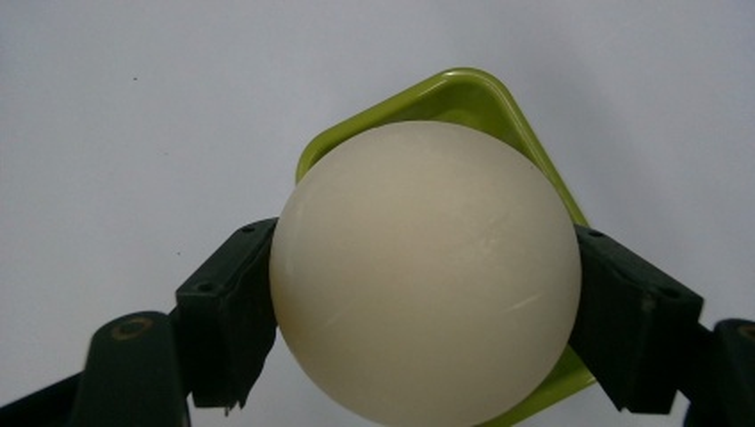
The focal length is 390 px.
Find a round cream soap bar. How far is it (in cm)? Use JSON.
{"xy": [426, 274], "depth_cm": 7.3}
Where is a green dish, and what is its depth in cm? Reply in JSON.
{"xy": [462, 96], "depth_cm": 16.0}
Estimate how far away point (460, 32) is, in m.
0.193
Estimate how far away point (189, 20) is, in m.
0.206
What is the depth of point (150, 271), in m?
0.189
